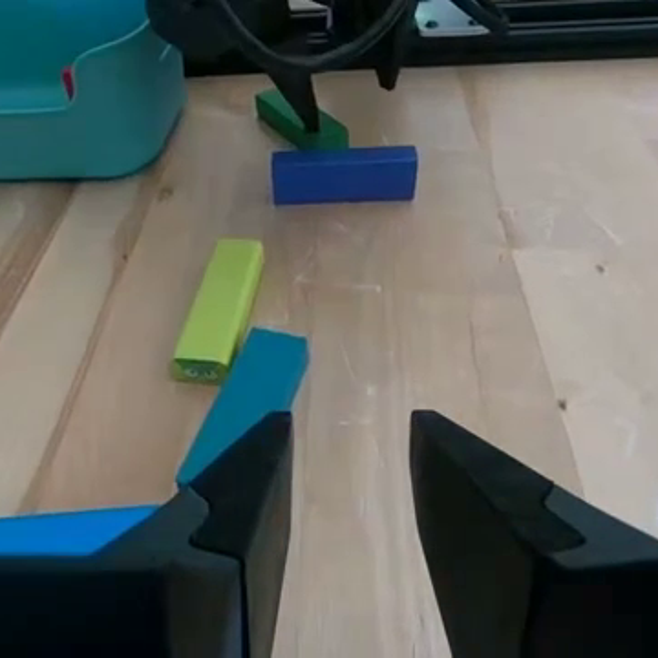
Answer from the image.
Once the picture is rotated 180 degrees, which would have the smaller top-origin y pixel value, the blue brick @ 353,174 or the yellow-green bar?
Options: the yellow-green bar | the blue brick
the yellow-green bar
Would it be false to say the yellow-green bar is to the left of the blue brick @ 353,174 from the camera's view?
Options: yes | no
no
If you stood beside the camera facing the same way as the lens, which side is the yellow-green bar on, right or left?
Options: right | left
left
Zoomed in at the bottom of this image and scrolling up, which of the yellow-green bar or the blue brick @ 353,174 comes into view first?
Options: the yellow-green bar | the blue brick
the yellow-green bar
